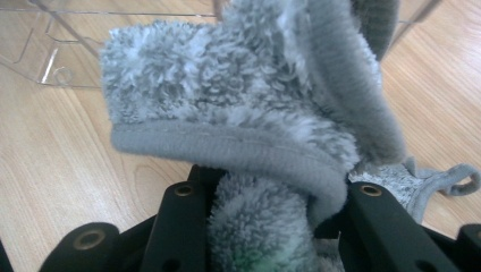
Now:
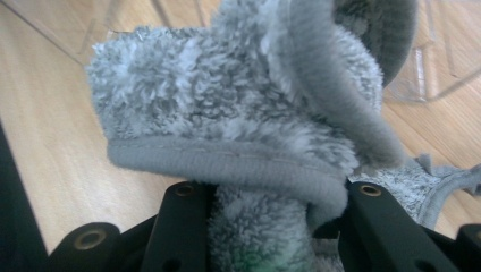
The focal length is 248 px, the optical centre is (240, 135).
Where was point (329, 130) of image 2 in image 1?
moved
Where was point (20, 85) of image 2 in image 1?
out of view
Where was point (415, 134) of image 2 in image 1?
hidden
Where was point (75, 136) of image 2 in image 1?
[31, 145]
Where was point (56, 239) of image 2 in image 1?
[14, 244]
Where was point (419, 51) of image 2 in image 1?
hidden
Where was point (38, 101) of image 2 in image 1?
out of view
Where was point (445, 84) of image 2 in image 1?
hidden
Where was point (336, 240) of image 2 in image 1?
on the gripper
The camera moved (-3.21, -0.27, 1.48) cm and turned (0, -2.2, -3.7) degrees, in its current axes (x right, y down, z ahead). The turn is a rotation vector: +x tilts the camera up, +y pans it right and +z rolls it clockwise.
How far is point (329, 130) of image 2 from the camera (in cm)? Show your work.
Same point in image 1: it moved, so can't triangulate
Estimated depth: about 6.6 cm
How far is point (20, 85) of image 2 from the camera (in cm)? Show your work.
Same point in image 1: out of view, so can't triangulate
Estimated depth: about 19.1 cm
